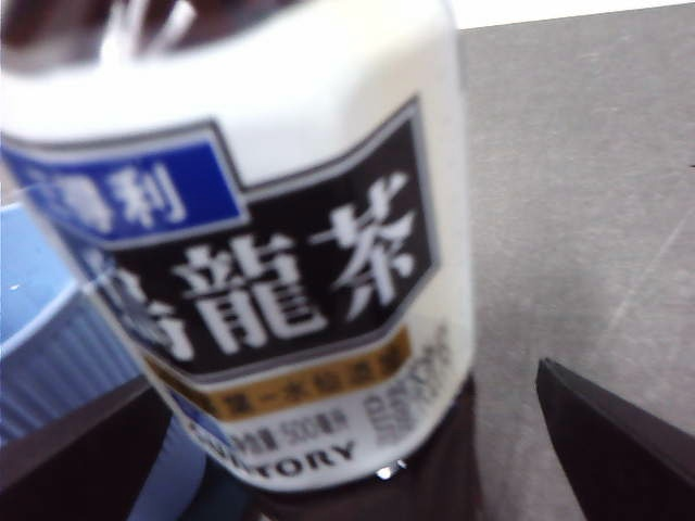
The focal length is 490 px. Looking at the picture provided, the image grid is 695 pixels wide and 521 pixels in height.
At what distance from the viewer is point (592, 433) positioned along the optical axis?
0.319 ft

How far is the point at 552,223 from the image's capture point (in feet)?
0.906

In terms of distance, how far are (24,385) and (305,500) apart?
7.6 centimetres

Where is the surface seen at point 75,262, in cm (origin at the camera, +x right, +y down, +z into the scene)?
(-3.4, 0.0, 6.0)

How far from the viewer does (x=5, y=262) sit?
6.44 inches

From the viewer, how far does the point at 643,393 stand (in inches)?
7.55

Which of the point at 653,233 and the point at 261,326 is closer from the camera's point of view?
the point at 261,326

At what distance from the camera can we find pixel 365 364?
0.231 ft

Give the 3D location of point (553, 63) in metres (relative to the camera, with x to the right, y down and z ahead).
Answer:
(0.174, -0.173, 0.434)

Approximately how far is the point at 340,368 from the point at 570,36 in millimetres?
509

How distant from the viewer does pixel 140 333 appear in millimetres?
64

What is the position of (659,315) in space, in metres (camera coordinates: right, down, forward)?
(0.134, 0.025, 0.217)

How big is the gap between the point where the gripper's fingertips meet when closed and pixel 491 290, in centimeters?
14.1

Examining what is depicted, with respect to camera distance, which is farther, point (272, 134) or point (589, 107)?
point (589, 107)

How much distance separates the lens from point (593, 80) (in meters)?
0.396

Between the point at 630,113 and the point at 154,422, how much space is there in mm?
364

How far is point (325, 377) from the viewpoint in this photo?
7.0 cm

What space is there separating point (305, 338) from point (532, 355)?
0.570ft

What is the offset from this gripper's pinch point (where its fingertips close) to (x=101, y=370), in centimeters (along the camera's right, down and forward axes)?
(-7.5, 0.3, 2.0)

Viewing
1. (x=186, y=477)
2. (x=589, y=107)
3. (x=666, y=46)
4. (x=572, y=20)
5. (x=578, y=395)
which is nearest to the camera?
(x=578, y=395)

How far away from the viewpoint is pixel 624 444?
0.087 metres

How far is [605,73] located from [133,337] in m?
0.440

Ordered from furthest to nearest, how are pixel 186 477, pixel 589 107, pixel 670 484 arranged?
pixel 589 107 > pixel 186 477 > pixel 670 484

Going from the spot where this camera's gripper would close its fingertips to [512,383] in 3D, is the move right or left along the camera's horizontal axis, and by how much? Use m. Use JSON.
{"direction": "right", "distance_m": 0.064}

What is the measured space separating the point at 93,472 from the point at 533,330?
0.185 metres

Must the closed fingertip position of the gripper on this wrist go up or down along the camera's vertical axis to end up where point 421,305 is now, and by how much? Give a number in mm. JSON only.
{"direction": "up", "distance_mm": 23}
